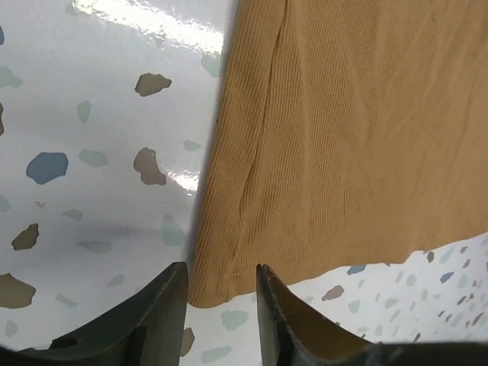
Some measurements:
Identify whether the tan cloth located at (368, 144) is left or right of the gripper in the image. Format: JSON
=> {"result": "right"}
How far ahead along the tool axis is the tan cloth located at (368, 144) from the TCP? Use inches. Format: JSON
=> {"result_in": 3.7}
